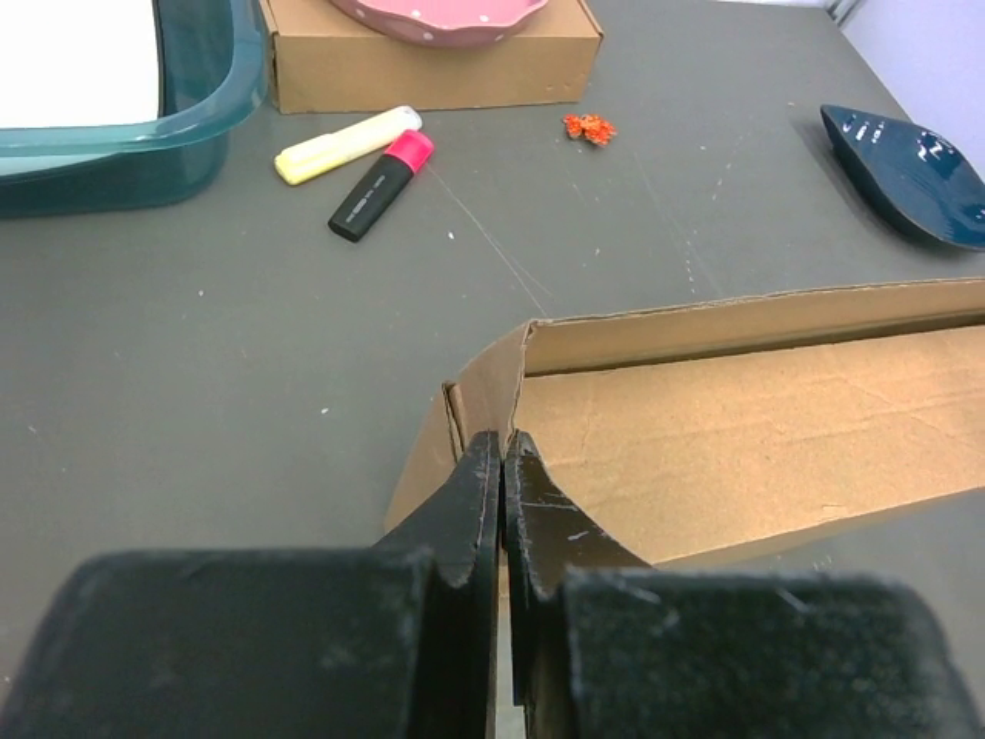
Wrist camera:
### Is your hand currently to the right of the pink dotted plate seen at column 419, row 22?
yep

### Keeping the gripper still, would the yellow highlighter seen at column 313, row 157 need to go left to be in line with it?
nope

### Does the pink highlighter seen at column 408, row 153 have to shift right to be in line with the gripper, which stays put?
yep

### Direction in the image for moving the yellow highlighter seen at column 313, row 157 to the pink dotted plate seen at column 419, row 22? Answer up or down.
up

